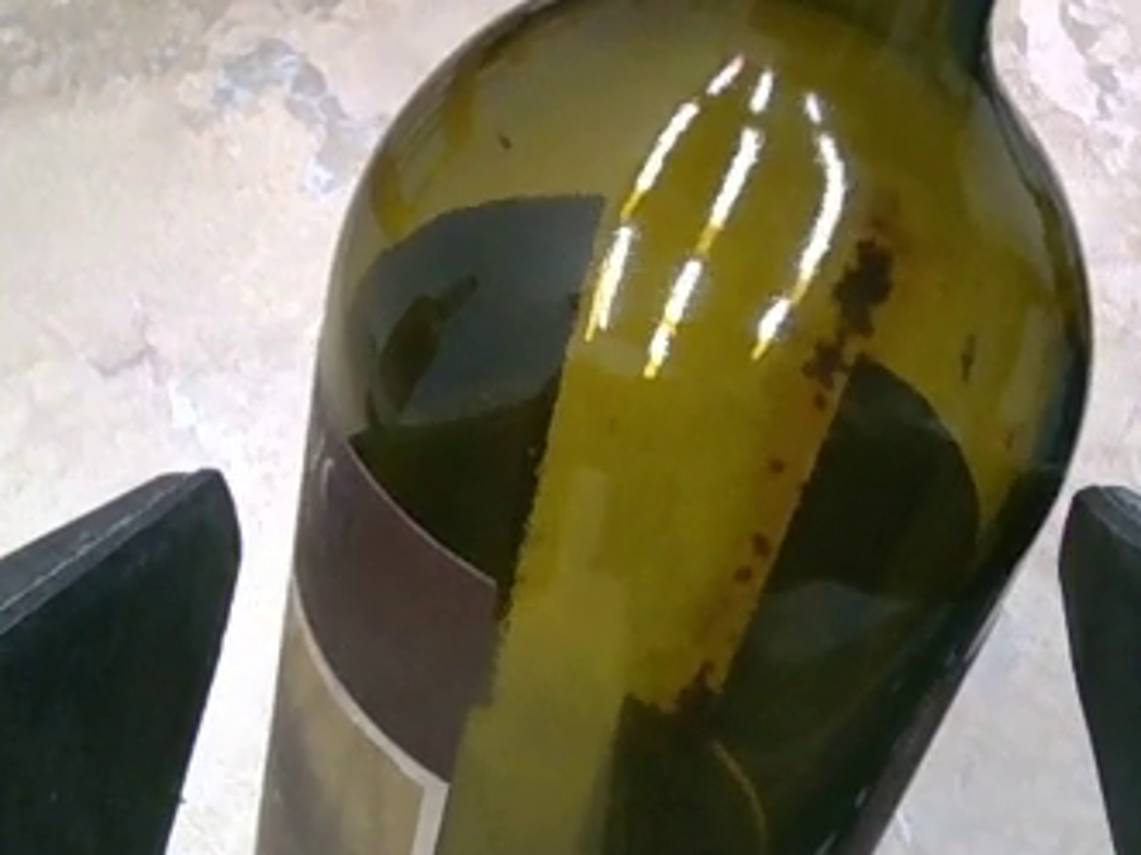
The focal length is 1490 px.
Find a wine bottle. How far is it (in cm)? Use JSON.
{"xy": [704, 346], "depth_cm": 11.3}
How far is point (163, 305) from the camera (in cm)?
34.4
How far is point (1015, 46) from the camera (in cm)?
42.6
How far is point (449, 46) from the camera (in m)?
0.399
